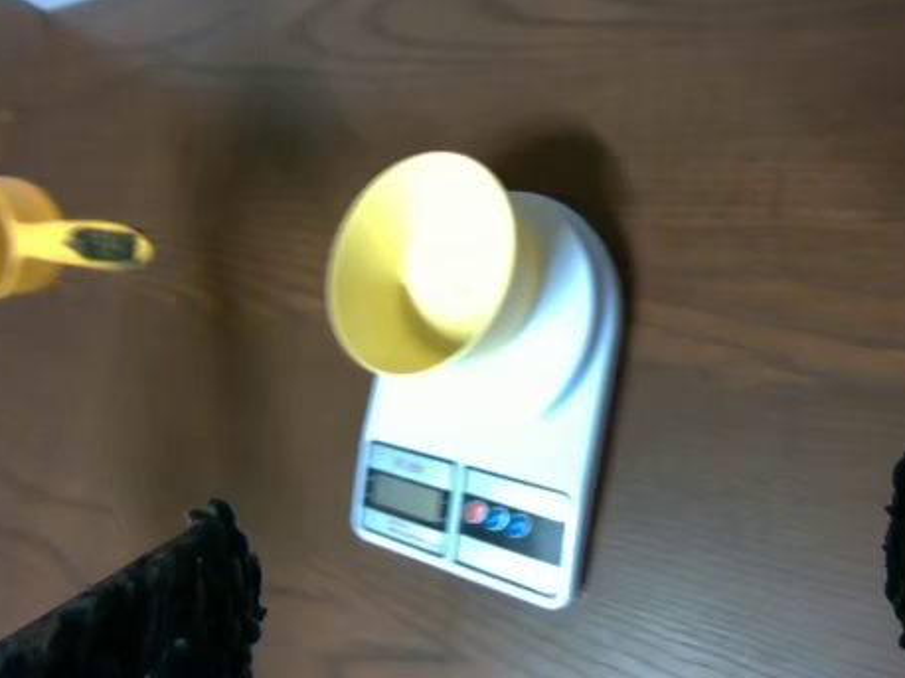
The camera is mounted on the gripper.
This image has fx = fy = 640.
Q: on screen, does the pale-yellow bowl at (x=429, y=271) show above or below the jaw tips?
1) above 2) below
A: 1)
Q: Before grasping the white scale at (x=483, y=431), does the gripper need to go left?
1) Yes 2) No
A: 1)
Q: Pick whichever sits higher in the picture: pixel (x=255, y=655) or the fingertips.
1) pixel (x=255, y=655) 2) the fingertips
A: 2)
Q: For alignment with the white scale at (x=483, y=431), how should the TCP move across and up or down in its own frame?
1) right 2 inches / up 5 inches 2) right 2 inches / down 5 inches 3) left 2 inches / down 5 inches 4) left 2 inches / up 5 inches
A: 3)
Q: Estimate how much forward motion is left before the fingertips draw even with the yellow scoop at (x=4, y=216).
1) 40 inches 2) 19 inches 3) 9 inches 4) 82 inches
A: 3)
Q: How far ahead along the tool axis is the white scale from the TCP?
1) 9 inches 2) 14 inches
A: 1)
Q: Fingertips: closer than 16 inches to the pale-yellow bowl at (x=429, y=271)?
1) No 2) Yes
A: 2)
